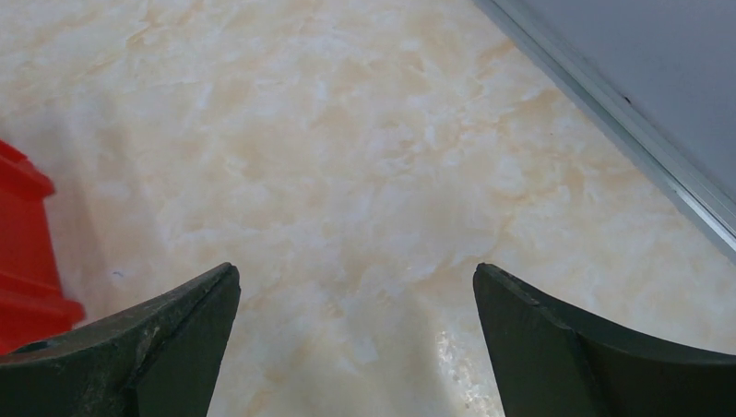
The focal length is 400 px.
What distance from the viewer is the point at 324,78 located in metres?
0.29

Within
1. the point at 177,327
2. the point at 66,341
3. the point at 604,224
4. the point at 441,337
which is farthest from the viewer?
the point at 604,224

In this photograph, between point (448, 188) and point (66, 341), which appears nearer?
point (66, 341)

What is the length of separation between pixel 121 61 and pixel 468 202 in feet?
0.89

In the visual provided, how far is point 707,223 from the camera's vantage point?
0.24 meters

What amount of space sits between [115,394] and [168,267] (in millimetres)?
175

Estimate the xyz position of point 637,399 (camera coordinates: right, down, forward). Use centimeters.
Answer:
(4.2, 3.0, 6.1)

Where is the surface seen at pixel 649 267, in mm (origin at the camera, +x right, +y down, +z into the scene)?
(163, 34, 228)

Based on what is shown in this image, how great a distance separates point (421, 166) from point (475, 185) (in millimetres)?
36

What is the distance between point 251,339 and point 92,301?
0.10 m

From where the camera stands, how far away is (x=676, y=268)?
22.7 cm

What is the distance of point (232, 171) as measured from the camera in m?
0.26

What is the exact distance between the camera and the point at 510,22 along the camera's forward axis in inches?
12.04

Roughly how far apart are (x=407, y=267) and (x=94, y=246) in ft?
0.62

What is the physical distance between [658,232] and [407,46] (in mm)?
206

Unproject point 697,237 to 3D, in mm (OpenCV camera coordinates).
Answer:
(197, 17, 234)

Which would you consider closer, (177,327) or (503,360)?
(177,327)

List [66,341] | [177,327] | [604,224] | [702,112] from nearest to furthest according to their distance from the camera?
[66,341] → [177,327] → [604,224] → [702,112]

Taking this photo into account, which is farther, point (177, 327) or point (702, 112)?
point (702, 112)

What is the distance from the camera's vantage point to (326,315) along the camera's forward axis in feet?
0.73

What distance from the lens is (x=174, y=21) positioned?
1.020 ft

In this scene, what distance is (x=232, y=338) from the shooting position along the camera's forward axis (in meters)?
0.22

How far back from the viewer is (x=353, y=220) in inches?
9.59
